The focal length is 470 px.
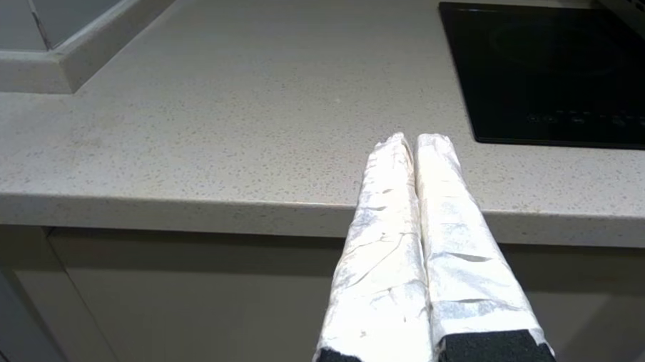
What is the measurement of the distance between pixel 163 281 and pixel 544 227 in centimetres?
37.8

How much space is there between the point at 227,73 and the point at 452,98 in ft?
0.903

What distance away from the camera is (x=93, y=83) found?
0.565 meters

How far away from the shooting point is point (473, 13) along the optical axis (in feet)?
2.453

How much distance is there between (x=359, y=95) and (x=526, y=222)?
9.54 inches

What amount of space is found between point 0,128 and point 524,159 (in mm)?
521

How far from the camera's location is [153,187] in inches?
16.33

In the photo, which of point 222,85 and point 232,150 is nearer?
point 232,150

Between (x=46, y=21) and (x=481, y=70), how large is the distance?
50.1cm

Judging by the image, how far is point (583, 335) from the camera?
20.42 inches

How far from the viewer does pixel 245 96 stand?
53.9 centimetres

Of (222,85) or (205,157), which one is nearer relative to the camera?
(205,157)

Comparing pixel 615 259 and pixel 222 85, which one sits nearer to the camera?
pixel 615 259

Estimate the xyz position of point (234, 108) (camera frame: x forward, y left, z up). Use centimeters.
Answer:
(51.6, 9.4, 7.9)

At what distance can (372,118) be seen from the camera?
0.499 meters

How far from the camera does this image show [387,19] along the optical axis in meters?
0.729

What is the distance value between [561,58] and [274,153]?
1.400 ft

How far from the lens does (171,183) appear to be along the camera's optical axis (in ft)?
1.376

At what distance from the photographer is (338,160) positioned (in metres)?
0.441

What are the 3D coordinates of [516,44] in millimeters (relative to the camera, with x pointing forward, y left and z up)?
(645, -280, 197)

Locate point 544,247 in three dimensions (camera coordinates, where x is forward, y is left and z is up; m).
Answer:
(0.433, -0.216, -0.065)
